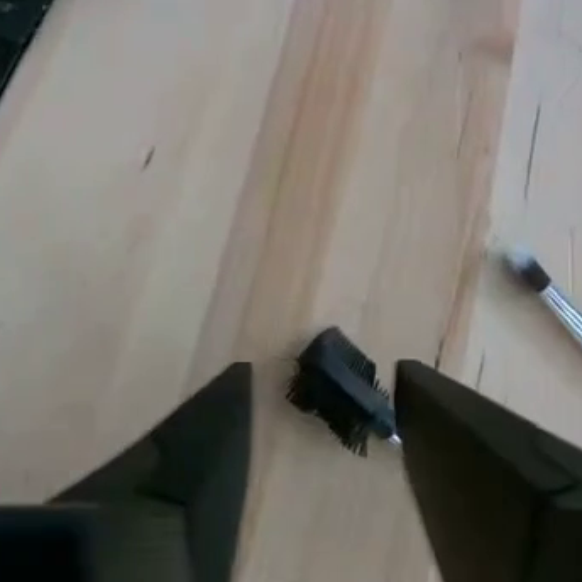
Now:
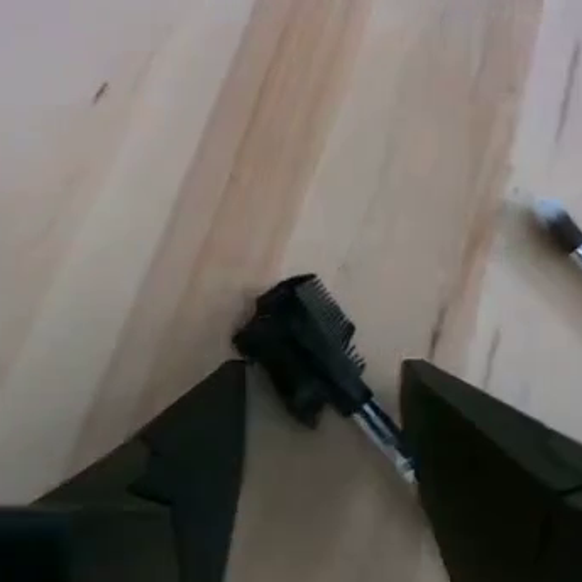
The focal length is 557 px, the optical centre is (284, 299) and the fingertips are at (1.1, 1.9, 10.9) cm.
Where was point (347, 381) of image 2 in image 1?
[383, 414]
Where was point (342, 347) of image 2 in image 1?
[370, 386]
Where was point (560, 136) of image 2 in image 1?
[527, 190]
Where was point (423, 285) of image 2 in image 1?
[427, 320]
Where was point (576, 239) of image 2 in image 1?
[542, 281]
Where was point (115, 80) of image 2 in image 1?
[161, 144]
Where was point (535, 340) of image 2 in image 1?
[512, 362]
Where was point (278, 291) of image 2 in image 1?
[313, 345]
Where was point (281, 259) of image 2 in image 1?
[315, 304]
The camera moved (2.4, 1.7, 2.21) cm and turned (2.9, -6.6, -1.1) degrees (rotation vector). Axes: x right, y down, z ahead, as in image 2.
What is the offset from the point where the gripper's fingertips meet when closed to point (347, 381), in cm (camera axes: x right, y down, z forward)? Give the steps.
In image 1: (383, 414)
Lens distortion: small
With the camera's turn undone = (383, 414) rotated by (-2.9, 6.6, 1.1) degrees = (450, 450)
Disparity in x = 450 - 347 = 103 px
Pixels from centre = 450 - 284 = 166 px
Depth = (focal length * move right - pixels from centre * move ahead) / disparity = (557 * 2.4 - 166 * 2.21) / 103 = (1336.8 - 366.86) / 103 = 969.94 / 103 = 9.4 cm
Right of the camera = (x - centre x) * depth / focal length = (347 - 284) * 9.4 / 557 = 1.1 cm
Down from the camera = (y - centre y) * depth / focal length = (381 - 299) * 9.4 / 557 = 1.4 cm
From the fingertips = (right, down, depth) - fingertips = (1.1, 1.4, 9.4) - (1.1, 1.9, 10.9) = (0.0, -0.5, -1.5) cm
If I closed now, would that point be between the fingertips? yes
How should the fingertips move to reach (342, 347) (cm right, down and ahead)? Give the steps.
In image 1: (370, 386)
Lens distortion: small
With the camera's turn undone = (370, 386) rotated by (-2.9, 6.6, 1.1) degrees = (436, 420)
Disparity in x = 436 - 342 = 94 px
Pixels from centre = 436 - 284 = 152 px
Depth = (focal length * move right - pixels from centre * move ahead) / disparity = (557 * 2.4 - 152 * 2.21) / 94 = (1336.8 - 335.92) / 94 = 1000.88 / 94 = 10.6 cm
Right of the camera = (x - centre x) * depth / focal length = (342 - 284) * 10.6 / 557 = 1.1 cm
Down from the camera = (y - centre y) * depth / focal length = (347 - 299) * 10.6 / 557 = 0.9 cm
From the fingertips = (right, down, depth) - fingertips = (1.1, 0.9, 10.6) - (1.1, 1.9, 10.9) = (0.0, -1.0, -0.3) cm
If I closed now, would that point be between the fingertips? yes
